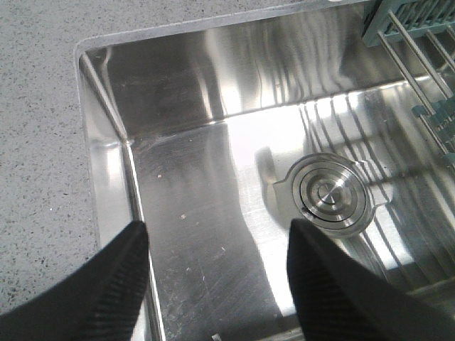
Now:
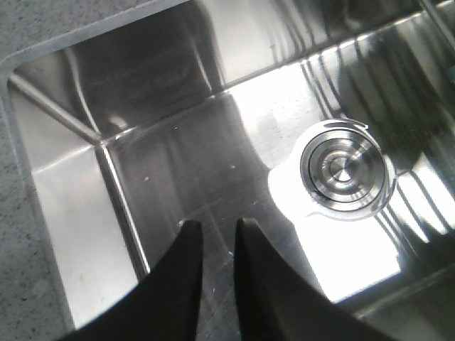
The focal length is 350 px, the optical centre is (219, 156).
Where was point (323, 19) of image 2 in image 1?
[319, 69]
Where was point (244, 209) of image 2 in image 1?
[240, 214]
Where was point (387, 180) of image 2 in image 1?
[368, 208]
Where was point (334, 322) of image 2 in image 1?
on the gripper
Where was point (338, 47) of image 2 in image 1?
[331, 99]
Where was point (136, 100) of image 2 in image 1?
[164, 107]
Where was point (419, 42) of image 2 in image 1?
[398, 105]
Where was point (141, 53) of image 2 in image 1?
[178, 62]
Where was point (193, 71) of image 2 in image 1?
[213, 91]
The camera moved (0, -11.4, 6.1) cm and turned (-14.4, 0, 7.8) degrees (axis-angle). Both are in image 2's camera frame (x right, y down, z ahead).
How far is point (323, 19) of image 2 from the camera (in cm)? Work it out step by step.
Match in image 1: (319, 69)
Lens distortion: small
With the camera's turn undone = (319, 69) rotated by (14.4, 0, -7.8) degrees = (309, -48)
Parallax in y = -48 - 19 = -67 px
Pixels from centre = -48 - 156 = -204 px
Depth = (focal length * move down - pixels from centre * move ahead) / parallax = (350 * (-11.4) - (-204) * 6.1) / (-67) = (-3990 - (-1244.4)) / (-67) = -2745.6 / (-67) = 41.0 cm
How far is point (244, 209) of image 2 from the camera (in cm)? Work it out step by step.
Match in image 1: (240, 214)
Lens distortion: small
With the camera's turn undone = (240, 214) rotated by (14.4, 0, -7.8) degrees = (241, 122)
Parallax in y = 122 - 209 = -87 px
Pixels from centre = 122 - 156 = -34 px
Depth = (focal length * move down - pixels from centre * move ahead) / parallax = (350 * (-11.4) - (-34) * 6.1) / (-87) = (-3990 - (-207.4)) / (-87) = -3782.6 / (-87) = 43.5 cm
